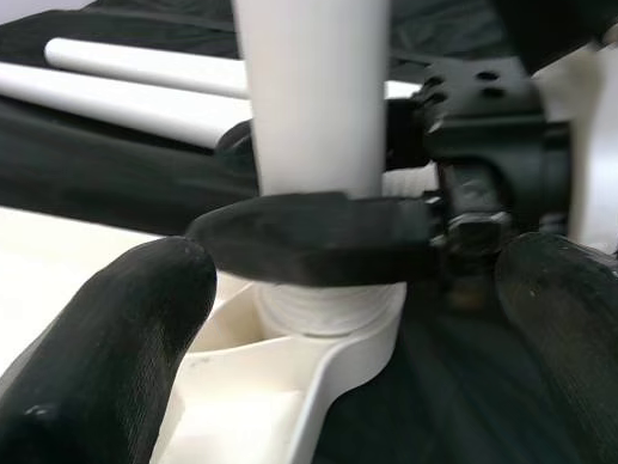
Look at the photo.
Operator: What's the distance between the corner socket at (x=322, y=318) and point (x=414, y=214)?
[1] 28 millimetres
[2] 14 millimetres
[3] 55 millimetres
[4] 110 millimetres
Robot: 3
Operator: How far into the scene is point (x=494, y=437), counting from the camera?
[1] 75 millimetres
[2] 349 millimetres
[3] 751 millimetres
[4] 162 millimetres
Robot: 4
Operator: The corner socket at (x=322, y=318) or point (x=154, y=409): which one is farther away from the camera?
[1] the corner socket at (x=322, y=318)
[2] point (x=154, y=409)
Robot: 1
